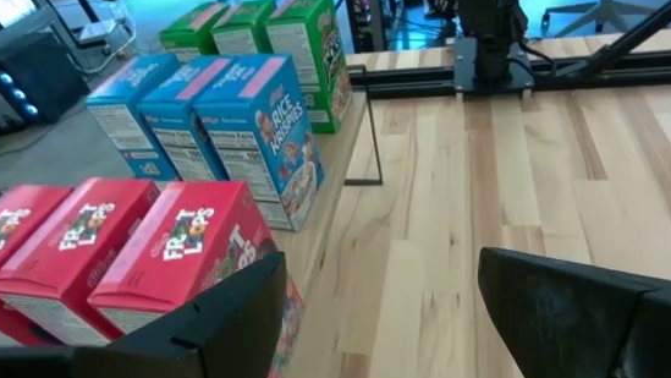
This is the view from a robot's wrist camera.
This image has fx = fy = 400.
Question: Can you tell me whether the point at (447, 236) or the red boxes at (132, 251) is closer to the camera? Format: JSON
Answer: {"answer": "red boxes at (132, 251)"}

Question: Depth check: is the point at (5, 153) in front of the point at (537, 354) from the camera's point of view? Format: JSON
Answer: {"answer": false}

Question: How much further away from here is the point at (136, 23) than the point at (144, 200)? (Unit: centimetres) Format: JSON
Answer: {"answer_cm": 367.7}

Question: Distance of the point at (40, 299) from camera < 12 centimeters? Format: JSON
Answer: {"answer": false}

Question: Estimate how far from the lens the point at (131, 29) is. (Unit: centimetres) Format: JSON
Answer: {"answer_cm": 382.0}

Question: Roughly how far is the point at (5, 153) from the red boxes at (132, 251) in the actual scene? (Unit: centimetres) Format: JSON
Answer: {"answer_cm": 331.9}

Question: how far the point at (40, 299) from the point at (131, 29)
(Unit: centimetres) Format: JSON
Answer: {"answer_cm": 436.5}

